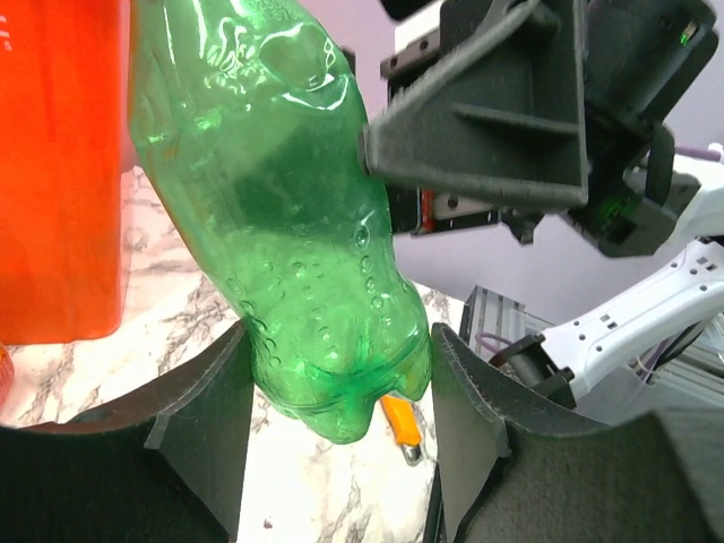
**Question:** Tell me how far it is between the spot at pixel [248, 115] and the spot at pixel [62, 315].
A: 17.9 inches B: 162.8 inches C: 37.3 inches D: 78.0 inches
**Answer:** A: 17.9 inches

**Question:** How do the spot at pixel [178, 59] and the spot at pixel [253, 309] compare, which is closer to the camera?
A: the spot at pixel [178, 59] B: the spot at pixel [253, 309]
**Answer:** A: the spot at pixel [178, 59]

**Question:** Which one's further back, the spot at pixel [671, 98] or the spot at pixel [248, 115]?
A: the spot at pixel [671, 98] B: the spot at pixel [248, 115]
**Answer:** A: the spot at pixel [671, 98]

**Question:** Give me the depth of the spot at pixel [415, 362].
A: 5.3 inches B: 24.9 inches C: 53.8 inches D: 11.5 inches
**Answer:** A: 5.3 inches

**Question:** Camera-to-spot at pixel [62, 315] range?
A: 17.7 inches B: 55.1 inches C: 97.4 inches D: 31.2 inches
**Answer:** A: 17.7 inches

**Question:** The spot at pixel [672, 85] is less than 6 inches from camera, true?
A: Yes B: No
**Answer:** B: No

